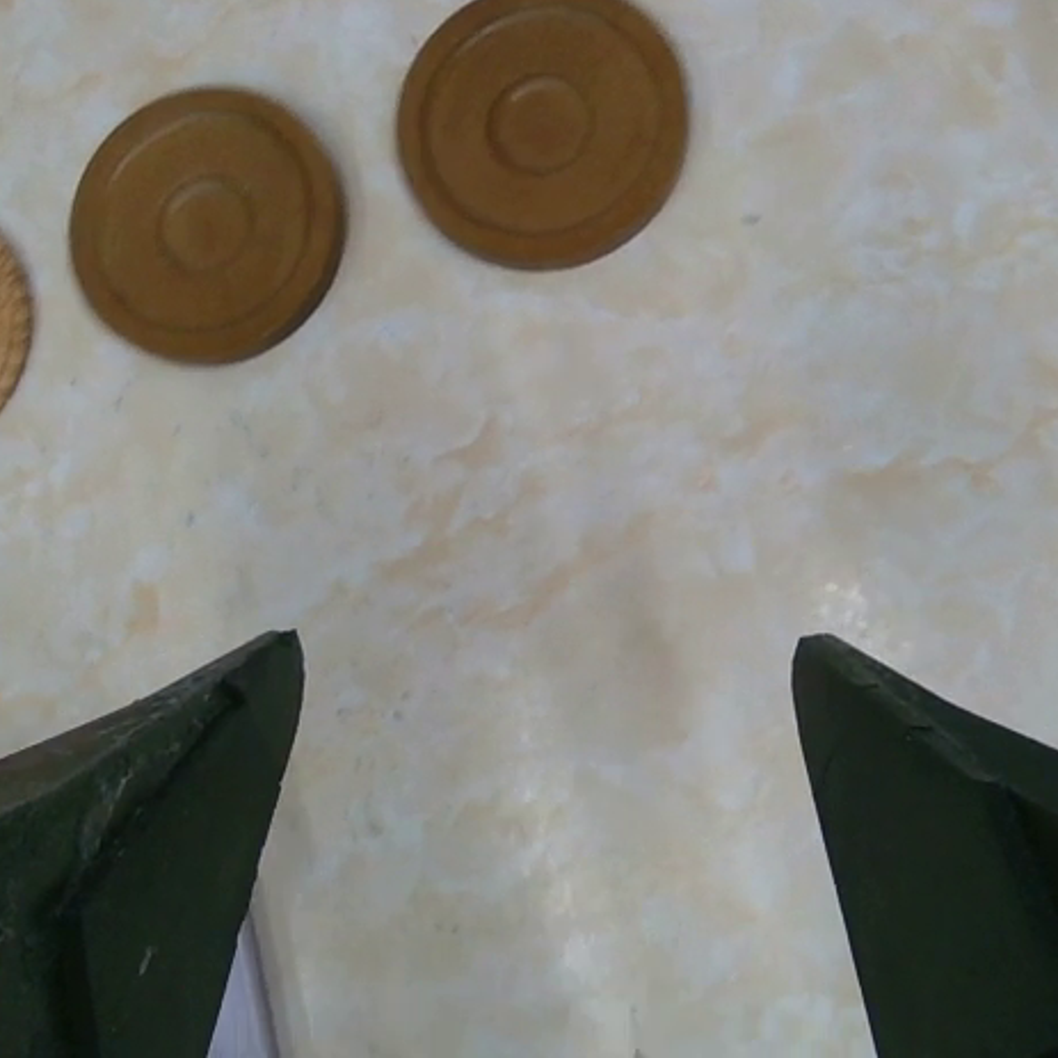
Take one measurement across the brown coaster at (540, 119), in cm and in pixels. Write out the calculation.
Physical size ≈ 10.6 cm
Edges: (398, 123), (686, 123)
Size in pixels = 686 - 398 = 288 px
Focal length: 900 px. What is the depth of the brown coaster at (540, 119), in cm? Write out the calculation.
Depth = focal length × physical size / size in pixels = 900 × 10.6 / 288 = 33.1 cm
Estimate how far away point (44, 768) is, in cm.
8.5
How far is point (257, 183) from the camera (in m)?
0.339
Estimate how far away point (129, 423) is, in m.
0.344
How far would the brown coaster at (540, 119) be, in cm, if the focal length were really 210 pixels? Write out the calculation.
Depth = focal length × physical size / size in pixels = 210 × 10.6 / 288 = 7.7 cm
